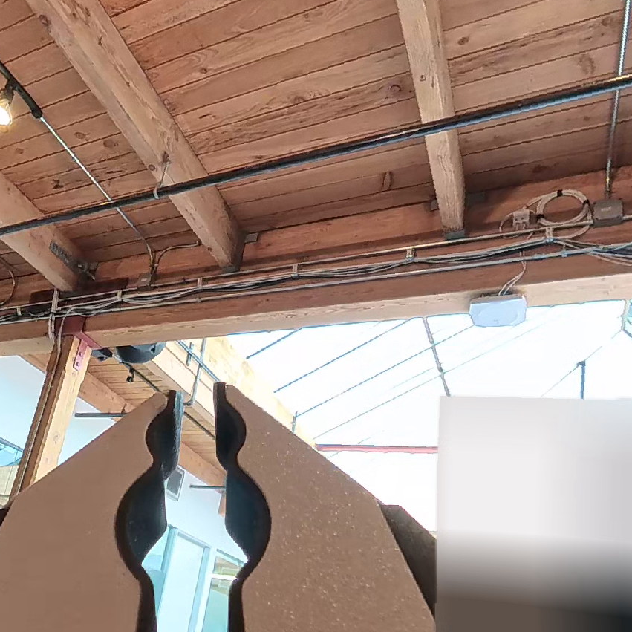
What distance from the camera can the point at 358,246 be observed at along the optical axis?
350.6 centimetres

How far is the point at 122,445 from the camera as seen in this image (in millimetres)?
103

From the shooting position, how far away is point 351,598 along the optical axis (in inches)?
2.96

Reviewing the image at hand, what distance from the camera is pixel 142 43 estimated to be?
282.4 centimetres

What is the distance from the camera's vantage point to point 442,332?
5.265m

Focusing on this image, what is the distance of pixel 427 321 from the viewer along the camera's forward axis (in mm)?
5136

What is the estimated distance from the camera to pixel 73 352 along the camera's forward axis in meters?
3.904

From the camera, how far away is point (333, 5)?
266.0cm
